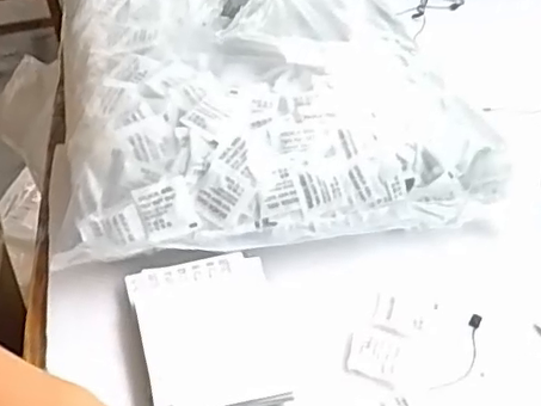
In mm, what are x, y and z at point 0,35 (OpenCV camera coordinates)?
(-861, -535, 2172)

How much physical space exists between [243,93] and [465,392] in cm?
28.1

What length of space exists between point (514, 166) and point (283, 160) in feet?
0.678

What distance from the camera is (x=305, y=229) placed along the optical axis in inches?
20.98

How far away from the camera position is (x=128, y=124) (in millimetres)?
538

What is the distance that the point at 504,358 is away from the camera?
1.640 ft

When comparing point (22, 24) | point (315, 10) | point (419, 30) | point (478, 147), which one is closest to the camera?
point (478, 147)

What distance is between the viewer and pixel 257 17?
24.80 inches

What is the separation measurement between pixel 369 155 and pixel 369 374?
0.559 ft

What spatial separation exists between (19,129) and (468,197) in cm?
102.2

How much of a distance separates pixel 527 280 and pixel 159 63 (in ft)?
1.143

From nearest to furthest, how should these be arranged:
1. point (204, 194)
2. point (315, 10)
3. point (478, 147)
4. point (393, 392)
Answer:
1. point (393, 392)
2. point (204, 194)
3. point (478, 147)
4. point (315, 10)

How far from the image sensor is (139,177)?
0.519m

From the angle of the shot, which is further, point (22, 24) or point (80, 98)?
point (22, 24)

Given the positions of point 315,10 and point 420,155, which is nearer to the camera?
point 420,155

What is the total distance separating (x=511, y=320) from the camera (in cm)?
52.3

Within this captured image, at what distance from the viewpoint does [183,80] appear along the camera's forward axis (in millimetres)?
573

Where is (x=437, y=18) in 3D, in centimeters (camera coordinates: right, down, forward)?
(21.8, -24.1, 91.0)

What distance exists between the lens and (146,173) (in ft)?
1.707

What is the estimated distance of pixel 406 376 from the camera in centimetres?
47.9

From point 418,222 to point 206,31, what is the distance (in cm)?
25.8

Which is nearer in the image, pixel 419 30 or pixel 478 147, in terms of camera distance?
pixel 478 147

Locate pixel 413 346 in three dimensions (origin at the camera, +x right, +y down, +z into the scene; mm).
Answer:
(102, 103, 503)
